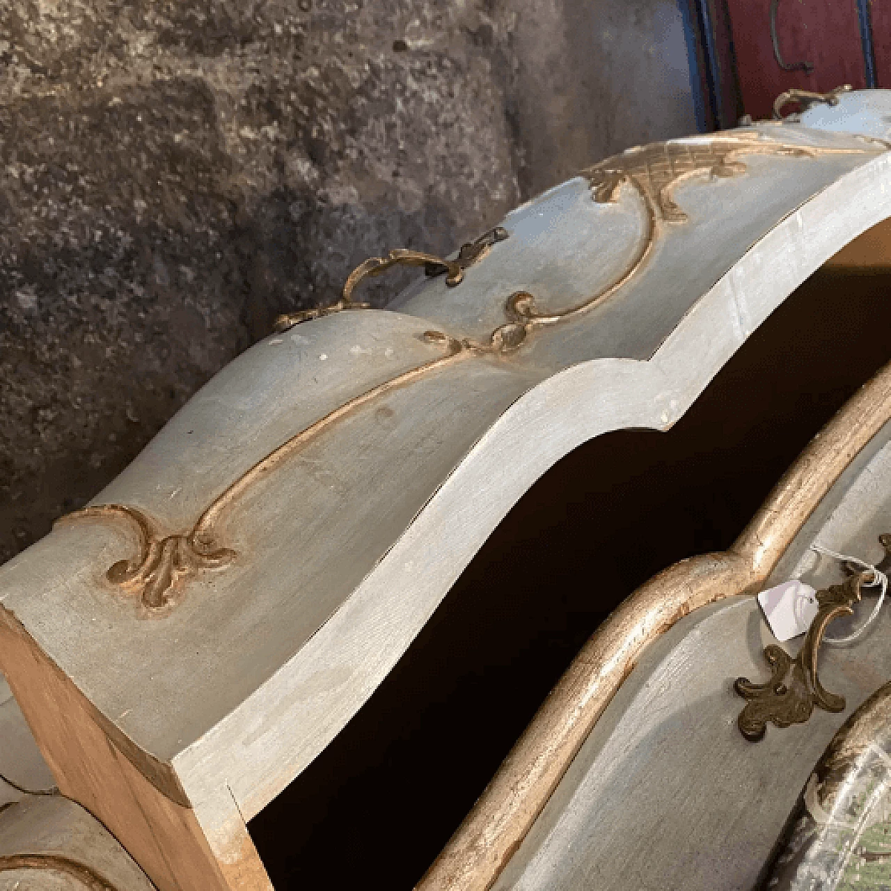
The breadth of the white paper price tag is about 1 inch.
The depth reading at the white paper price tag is 25 inches.
